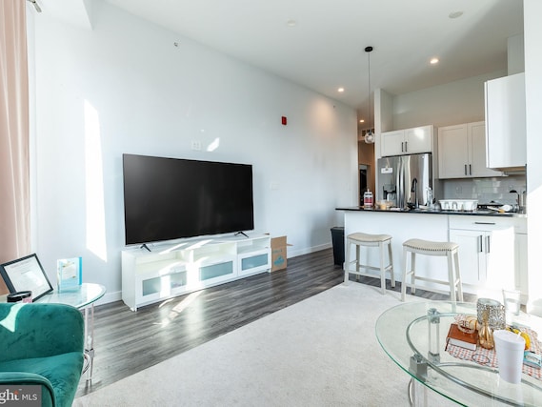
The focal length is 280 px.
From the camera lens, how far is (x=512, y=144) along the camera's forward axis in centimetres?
297

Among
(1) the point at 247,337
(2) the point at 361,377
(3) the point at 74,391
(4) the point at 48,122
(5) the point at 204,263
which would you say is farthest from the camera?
(5) the point at 204,263

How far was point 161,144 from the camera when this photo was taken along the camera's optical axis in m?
3.48

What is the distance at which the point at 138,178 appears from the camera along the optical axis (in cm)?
310

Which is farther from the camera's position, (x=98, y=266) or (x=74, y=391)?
(x=98, y=266)

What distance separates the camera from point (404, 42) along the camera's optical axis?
3.91 metres

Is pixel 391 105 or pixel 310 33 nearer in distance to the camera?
pixel 310 33

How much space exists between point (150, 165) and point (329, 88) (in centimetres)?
391

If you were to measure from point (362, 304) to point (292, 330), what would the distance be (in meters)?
0.91

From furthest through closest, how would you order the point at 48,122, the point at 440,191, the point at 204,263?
the point at 440,191 → the point at 204,263 → the point at 48,122

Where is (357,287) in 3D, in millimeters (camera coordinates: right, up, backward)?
(1061, -1022, -3383)

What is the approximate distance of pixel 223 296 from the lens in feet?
10.5

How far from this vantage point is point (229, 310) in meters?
2.81

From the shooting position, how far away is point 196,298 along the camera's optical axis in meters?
3.15

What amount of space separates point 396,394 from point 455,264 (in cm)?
183

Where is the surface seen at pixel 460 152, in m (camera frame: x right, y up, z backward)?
(3.42, 0.91, -4.94)

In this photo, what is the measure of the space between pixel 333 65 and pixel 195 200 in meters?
3.16

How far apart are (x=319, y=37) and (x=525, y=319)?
3.73m

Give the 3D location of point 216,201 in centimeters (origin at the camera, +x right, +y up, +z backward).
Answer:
(-72, 3, -377)

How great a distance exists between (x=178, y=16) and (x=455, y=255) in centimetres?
407

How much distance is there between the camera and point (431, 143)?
5025 mm

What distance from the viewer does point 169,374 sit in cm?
181

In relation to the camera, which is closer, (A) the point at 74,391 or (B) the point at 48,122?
(A) the point at 74,391
